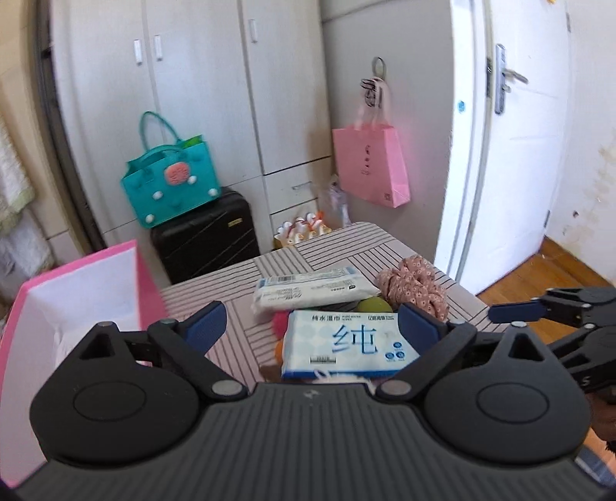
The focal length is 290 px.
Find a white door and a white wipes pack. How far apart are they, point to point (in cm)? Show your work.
White door: pixel (508, 154), depth ≈ 74.8 cm
White wipes pack: pixel (313, 289), depth ≈ 30.2 cm
Offset in the image plane ≈ 72.5 cm
Depth offset = 74.8 - 30.2 = 44.6 cm
Straight-line distance = sqrt(offset in the image plane^2 + depth offset^2) = sqrt(72.5^2 + 44.6^2) = 85.1 cm
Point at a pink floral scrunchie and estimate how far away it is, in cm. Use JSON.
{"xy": [414, 285], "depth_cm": 28.5}
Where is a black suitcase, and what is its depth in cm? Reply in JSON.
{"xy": [206, 235], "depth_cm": 86.2}
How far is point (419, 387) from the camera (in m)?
0.057
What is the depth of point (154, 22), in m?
0.632
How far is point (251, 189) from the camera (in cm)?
112.9
